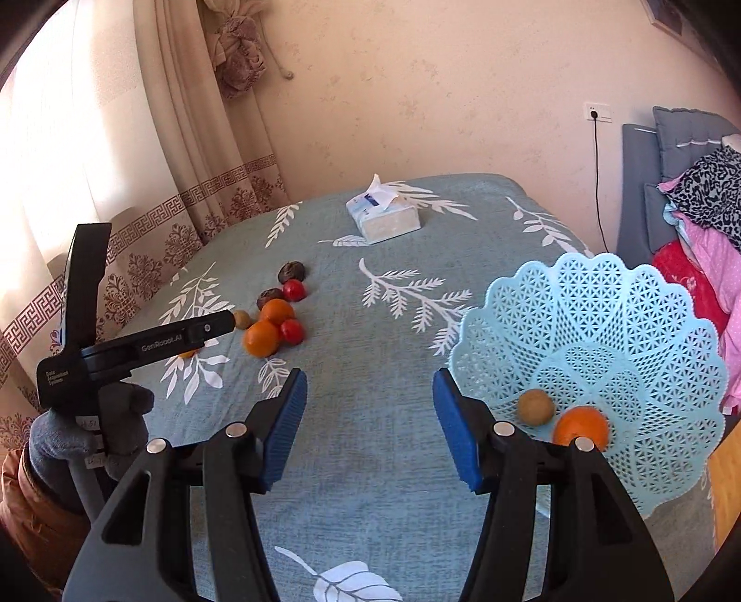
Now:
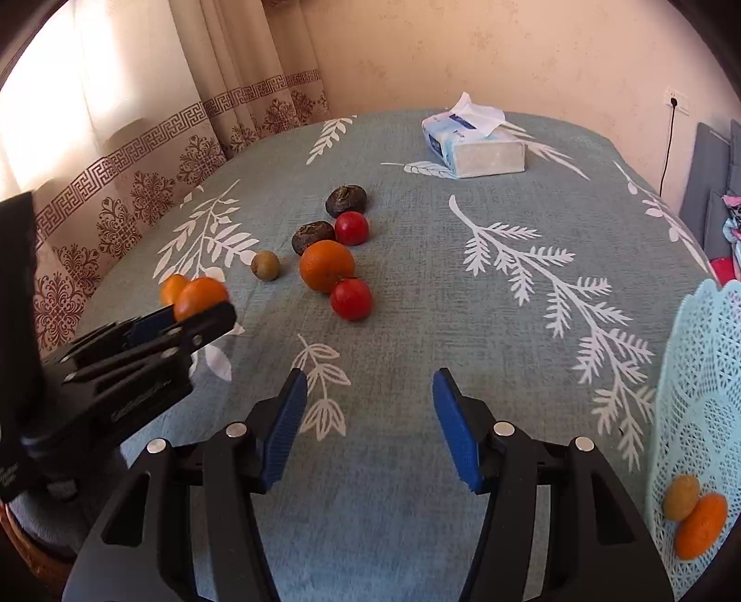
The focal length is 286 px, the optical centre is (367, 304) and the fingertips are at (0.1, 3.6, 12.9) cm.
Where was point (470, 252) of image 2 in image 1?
[367, 293]
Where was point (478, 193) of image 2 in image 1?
[380, 253]
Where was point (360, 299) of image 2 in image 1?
[297, 331]
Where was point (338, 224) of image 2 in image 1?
[284, 288]
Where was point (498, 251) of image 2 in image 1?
[386, 289]
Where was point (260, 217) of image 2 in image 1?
[234, 289]
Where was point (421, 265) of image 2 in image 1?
[335, 306]
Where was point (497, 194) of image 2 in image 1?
[393, 251]
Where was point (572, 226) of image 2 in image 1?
[448, 260]
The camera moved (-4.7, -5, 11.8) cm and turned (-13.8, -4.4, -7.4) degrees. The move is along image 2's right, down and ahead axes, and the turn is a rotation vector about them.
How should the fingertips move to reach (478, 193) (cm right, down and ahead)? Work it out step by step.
Match in image 1: (380, 253)
Lens distortion: too large to triangulate
Estimated depth ≈ 25.6 cm
Right of the camera ≈ 11.2 cm
Down from the camera ≈ -11.1 cm
From the fingertips = (right, down, depth) - fingertips = (11.2, -11.1, 25.6) - (0.1, 3.6, 12.9) = (11.1, -14.7, 12.7) cm
Between the fingers? no
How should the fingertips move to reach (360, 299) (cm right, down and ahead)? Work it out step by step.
Match in image 1: (297, 331)
Lens distortion: small
Corrected for the turn = (297, 331) rotated by (13.8, 4.4, 7.4) degrees = (321, 254)
Shift in y = 254 - 299 = -45 px
Pixels from centre = 254 - 304 = -50 px
Depth = (focal length × move down - pixels from centre × move ahead) / shift = (286 × (-5) - (-50) × 11.8) / (-45) = (-1430 - (-590)) / (-45) = -840 / (-45) = 18.7 cm
Right of the camera = (x - centre x) × depth / focal length = (360 - 367) × 18.7 / 286 = -0.5 cm
Down from the camera = (y - centre y) × depth / focal length = (299 - 304) × 18.7 / 286 = -0.3 cm
From the fingertips = (right, down, depth) - fingertips = (-0.5, -0.3, 18.7) - (0.1, 3.6, 12.9) = (-0.6, -3.9, 5.8) cm
Between the fingers? no
